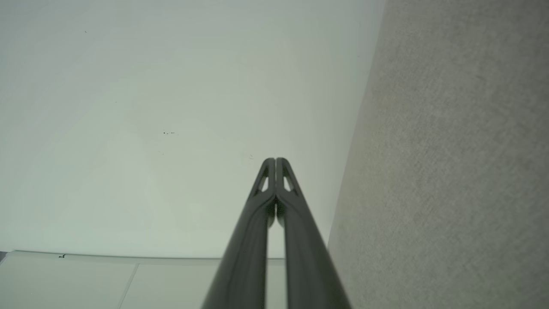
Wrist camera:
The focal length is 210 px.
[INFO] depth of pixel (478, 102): 5.6 inches.
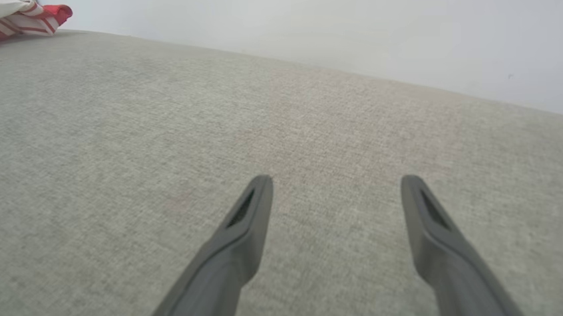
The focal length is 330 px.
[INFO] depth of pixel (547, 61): 13.2 inches.
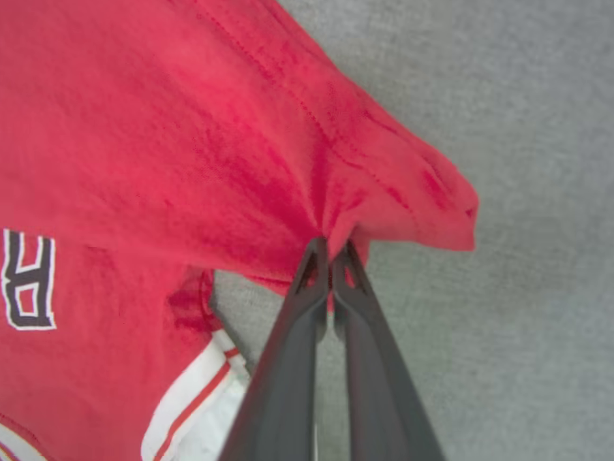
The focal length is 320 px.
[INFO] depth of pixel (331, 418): 6.7 inches.
